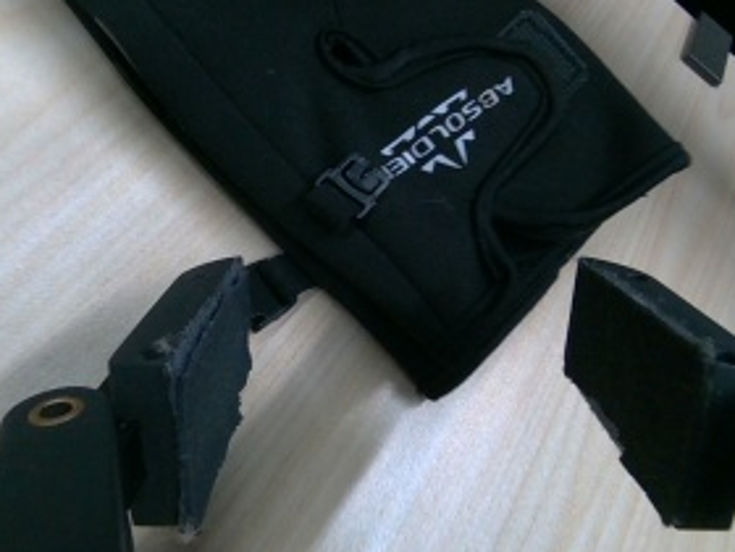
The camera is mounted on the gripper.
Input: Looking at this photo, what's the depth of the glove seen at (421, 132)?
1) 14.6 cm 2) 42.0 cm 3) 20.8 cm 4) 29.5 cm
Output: 1
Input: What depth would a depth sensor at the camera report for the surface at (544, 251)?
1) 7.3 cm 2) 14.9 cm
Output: 2
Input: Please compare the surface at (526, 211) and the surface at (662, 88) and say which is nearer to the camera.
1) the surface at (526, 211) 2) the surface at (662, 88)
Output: 1
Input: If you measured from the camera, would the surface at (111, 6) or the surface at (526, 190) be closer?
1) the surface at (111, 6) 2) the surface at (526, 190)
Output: 1
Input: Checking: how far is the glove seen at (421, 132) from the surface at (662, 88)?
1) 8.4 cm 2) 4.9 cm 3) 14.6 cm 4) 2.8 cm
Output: 3
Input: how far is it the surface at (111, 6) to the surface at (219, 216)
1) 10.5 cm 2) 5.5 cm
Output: 2
